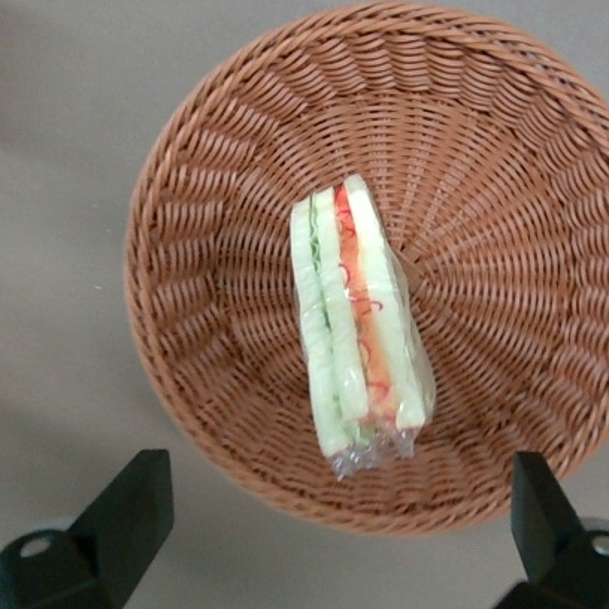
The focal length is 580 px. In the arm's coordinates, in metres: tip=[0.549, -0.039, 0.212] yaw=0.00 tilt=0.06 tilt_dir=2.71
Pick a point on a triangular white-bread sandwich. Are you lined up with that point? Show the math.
Triangular white-bread sandwich: pixel (348, 329)
Spot straight below the gripper: (372, 359)
Offset right in the picture ~ -0.012 m
Offset up in the picture ~ 0.012 m
Picture right, in the arm's axes = (cos(yaw), sin(yaw)) = (cos(0.00), sin(0.00)) = (1.000, 0.000)
Picture up, in the arm's axes = (-sin(yaw), cos(yaw)) = (0.000, 1.000)
Move = offset right * picture right + offset up * picture up = -0.012 * (1.000, 0.000) + 0.012 * (0.000, 1.000) = (-0.012, 0.012) m
Target = tip + move = (0.549, -0.039) + (-0.012, 0.012) = (0.537, -0.027) m
Length of the move = sqrt((-0.012)**2 + 0.012**2) = 0.017 m
Lined up (within 0.02 m)? 0.017 < 0.02, so yes
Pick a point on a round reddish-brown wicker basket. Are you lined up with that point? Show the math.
Round reddish-brown wicker basket: pixel (533, 229)
Spot straight below the gripper: (372, 359)
Offset right in the picture ~ 0.089 m
Offset up in the picture ~ 0.053 m
Picture right, in the arm's axes = (cos(yaw), sin(yaw)) = (cos(0.00), sin(0.00)) = (1.000, 0.000)
Picture up, in the arm's axes = (-sin(yaw), cos(yaw)) = (0.000, 1.000)
Move = offset right * picture right + offset up * picture up = 0.089 * (1.000, 0.000) + 0.053 * (0.000, 1.000) = (0.089, 0.053) m
Target = tip + move = (0.549, -0.039) + (0.089, 0.053) = (0.638, 0.014) m
Length of the move = sqrt(0.089**2 + 0.053**2) = 0.104 m
Lined up (within 0.02 m)? 0.104 >= 0.02, so no
